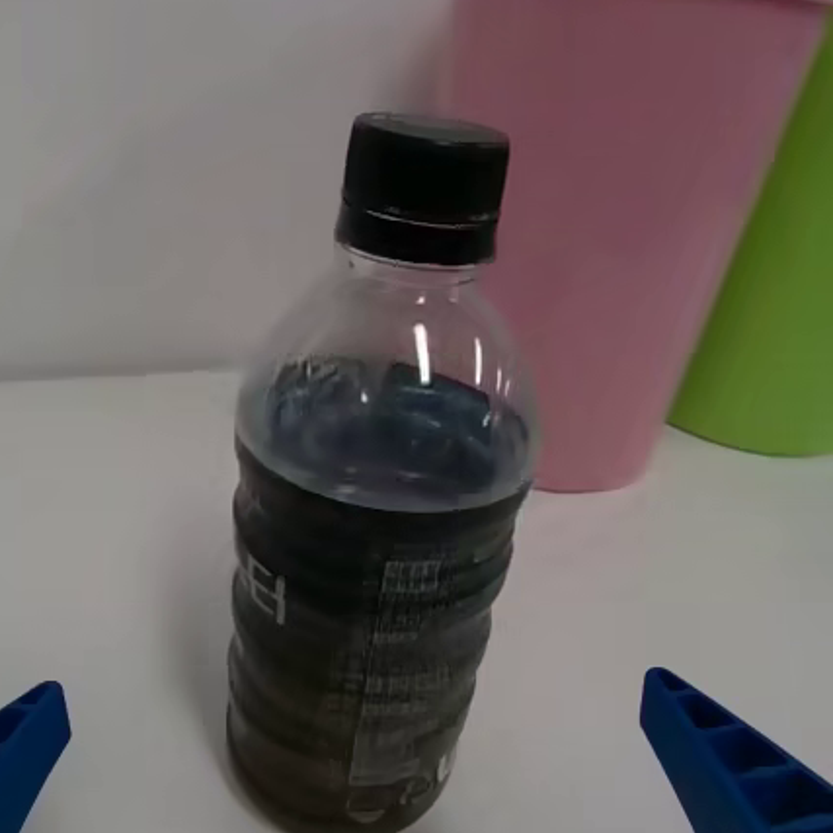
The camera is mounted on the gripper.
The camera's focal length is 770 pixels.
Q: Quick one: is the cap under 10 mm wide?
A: No.
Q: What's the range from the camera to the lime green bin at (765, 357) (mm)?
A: 419
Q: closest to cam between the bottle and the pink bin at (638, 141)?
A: bottle
